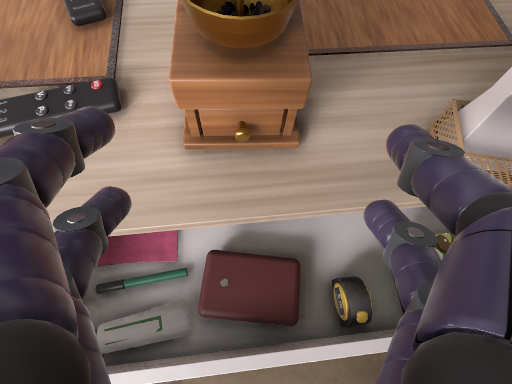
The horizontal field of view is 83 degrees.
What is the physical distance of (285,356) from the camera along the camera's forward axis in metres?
0.353

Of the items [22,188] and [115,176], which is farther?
[115,176]

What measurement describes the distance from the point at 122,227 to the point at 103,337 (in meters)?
0.221

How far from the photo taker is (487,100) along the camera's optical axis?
0.268 metres

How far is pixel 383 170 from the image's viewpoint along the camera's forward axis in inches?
12.69

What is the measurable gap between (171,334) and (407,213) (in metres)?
0.455

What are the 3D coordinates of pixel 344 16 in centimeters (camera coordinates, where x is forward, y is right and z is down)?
(41.9, 12.9, -25.6)

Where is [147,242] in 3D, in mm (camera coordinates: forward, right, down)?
(488, -184, 86)

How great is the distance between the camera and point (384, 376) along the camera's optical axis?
0.086 m

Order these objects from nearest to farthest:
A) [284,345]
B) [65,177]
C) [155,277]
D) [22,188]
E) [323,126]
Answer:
[22,188], [65,177], [323,126], [284,345], [155,277]

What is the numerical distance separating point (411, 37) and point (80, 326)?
49.4cm

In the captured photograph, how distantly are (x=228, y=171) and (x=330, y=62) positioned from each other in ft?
0.695

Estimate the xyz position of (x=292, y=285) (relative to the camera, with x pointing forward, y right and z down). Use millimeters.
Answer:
(430, 55, 140)

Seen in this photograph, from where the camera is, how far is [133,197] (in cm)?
29.7

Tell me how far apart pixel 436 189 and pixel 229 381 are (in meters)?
0.784

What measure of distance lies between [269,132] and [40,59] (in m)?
0.309

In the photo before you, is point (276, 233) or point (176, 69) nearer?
point (176, 69)

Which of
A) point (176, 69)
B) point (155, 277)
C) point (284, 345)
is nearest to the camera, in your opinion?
point (176, 69)

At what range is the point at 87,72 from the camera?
0.358 metres

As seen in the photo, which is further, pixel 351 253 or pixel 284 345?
pixel 351 253

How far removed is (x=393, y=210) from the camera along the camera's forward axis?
15.4 cm

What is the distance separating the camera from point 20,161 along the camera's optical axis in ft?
0.269

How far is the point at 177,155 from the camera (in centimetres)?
31.9
